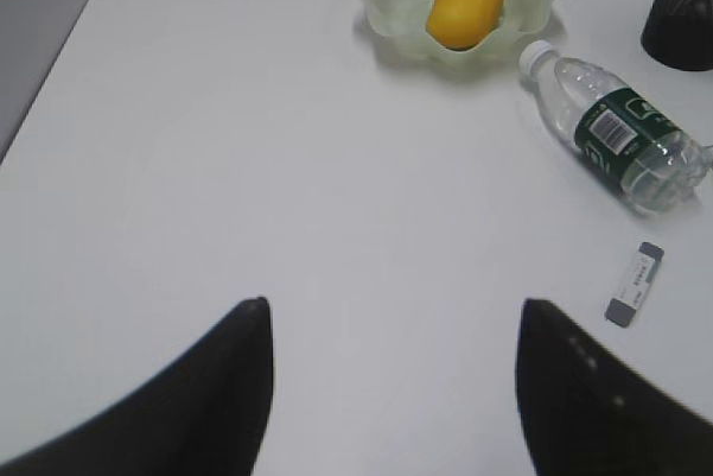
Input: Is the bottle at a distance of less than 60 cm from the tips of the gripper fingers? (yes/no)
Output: yes
